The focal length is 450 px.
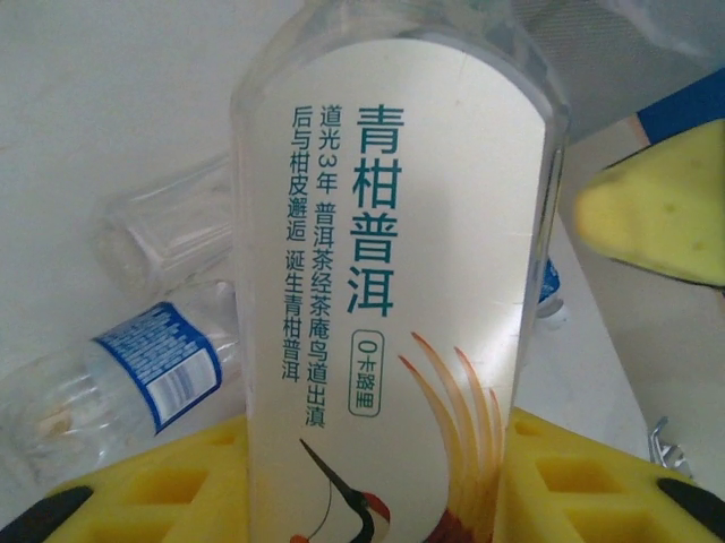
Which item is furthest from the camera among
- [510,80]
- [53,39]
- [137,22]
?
[137,22]

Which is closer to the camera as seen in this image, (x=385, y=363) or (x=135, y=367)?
(x=385, y=363)

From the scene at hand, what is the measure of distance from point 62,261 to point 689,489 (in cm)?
29.1

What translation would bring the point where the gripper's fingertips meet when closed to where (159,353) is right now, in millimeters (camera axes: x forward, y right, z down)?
(120, -100, 5)

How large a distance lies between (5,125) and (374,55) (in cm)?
29.4

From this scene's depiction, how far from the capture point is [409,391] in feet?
0.209

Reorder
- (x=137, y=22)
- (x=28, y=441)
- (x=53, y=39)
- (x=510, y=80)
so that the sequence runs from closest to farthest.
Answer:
(x=510, y=80) < (x=28, y=441) < (x=53, y=39) < (x=137, y=22)

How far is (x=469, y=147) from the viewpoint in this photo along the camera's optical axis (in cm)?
6.2

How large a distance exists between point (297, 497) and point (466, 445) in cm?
2.6

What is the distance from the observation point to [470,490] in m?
0.065

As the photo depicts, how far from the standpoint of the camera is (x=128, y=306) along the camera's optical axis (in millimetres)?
264

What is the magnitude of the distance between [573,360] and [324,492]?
1.781ft

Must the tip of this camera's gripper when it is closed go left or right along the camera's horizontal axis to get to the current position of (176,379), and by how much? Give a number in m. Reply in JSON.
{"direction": "left", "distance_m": 0.093}

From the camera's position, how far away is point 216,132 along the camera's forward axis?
1.130ft

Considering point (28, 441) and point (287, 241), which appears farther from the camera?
point (28, 441)

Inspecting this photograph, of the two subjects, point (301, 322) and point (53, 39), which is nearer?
point (301, 322)

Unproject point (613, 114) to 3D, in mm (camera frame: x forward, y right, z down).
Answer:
(385, 218, -136)

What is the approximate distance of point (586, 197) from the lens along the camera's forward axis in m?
0.147

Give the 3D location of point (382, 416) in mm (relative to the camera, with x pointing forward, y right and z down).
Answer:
(64, 3, 21)

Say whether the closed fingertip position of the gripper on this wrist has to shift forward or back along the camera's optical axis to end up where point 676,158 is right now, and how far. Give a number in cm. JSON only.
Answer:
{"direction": "forward", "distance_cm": 5.5}

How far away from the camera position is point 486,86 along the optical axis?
6.2 centimetres

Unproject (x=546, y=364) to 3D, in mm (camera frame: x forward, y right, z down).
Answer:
(498, 206, 106)

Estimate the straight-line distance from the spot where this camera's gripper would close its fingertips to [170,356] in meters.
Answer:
0.155

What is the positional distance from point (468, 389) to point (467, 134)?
0.036m

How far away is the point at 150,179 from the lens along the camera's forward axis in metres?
0.300

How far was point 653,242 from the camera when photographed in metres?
0.149
